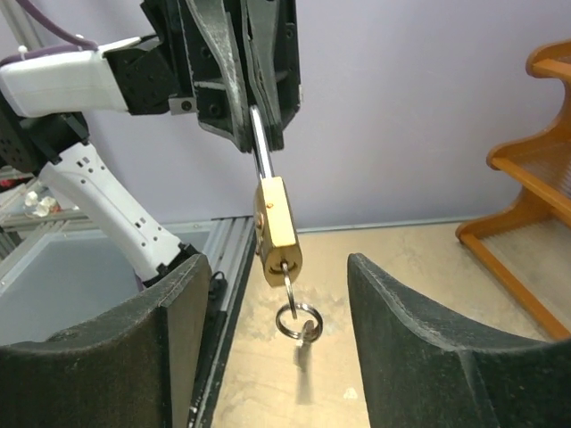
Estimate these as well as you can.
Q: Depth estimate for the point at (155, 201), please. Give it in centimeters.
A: Depth: 86.8 centimeters.
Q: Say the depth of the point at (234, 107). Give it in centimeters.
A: The camera is 15.9 centimeters from the point at (234, 107).
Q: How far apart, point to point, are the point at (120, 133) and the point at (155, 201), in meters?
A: The distance is about 0.167 meters.
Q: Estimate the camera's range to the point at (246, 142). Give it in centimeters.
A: Depth: 15.8 centimeters.
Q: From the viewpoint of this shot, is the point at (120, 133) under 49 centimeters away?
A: no
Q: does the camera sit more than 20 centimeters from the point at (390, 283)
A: no
